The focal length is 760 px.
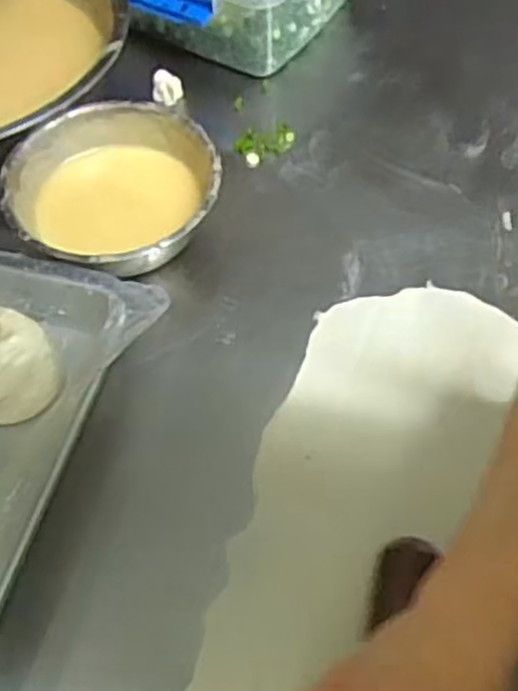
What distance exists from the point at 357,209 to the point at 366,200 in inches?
0.51

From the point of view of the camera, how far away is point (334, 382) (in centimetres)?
55.7

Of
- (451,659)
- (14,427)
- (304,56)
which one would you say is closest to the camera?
(451,659)

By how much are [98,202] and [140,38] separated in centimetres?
24.8

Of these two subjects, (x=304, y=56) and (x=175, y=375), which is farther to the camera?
(x=304, y=56)

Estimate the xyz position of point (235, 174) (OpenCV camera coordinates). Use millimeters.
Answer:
(-21, -154, 684)

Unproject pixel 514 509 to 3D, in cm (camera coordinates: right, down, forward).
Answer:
(12.4, 8.0, 36.9)

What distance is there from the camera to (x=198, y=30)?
73.0 cm

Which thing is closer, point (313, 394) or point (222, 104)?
point (313, 394)

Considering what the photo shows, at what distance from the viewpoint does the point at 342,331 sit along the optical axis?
579mm

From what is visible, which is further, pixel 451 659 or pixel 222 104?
pixel 222 104

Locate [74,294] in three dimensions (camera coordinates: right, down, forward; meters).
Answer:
(-0.137, -0.038, 0.564)

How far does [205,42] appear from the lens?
0.74 m

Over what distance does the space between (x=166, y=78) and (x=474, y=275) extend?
348mm

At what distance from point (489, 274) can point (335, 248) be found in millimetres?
128

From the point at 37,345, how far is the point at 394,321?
0.869 feet

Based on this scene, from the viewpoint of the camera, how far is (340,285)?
0.61m

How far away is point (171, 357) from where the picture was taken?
57.2cm

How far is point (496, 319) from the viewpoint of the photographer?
583mm

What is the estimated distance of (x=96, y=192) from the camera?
2.045 feet

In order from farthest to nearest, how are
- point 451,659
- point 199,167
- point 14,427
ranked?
point 199,167, point 14,427, point 451,659

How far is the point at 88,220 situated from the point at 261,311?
16.2cm

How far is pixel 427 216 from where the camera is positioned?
655 millimetres
